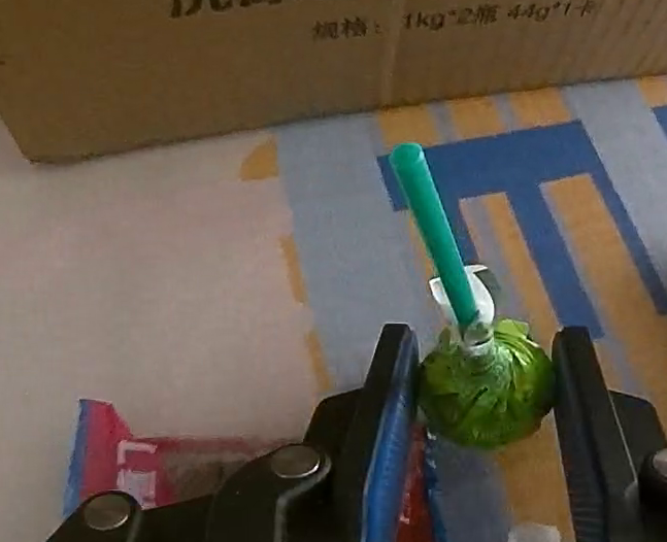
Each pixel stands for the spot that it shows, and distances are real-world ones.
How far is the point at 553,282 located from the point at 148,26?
112mm

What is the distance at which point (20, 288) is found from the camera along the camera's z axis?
0.501 feet

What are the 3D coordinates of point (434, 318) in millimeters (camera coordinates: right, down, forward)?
(23, 11, 148)

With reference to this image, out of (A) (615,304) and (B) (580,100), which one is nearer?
(A) (615,304)

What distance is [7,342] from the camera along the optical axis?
0.15 metres

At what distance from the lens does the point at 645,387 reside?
0.449 feet

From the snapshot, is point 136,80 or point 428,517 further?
point 136,80

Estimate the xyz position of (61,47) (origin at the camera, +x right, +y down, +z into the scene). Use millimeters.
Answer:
(-62, -45, 125)

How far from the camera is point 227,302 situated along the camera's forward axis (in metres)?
0.15

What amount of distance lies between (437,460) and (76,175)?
119 millimetres

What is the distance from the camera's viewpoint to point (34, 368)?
14.4cm

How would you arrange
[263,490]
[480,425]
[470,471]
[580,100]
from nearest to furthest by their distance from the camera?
[263,490]
[480,425]
[470,471]
[580,100]

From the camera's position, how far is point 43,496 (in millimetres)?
132

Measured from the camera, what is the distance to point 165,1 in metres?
0.12

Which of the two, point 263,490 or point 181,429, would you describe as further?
point 181,429

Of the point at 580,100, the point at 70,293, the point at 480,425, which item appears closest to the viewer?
the point at 480,425

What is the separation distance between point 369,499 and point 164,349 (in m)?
0.08

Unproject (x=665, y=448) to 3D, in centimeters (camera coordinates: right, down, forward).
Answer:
(4.4, 2.6, 7.7)

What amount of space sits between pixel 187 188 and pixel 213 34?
1.78 inches

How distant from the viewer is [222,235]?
0.517 feet

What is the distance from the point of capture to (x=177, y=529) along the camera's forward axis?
81 millimetres

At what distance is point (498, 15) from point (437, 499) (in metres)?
0.11
